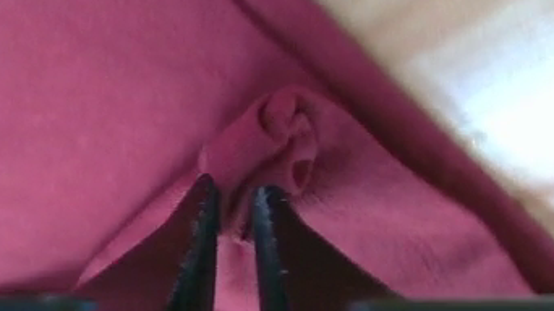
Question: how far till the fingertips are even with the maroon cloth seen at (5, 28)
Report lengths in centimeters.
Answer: Approximately 4.0 cm.

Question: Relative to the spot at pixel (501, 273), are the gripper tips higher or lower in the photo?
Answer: Higher.

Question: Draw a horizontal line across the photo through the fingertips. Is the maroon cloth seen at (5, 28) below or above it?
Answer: Above.

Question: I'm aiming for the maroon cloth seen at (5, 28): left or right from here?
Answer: Left.

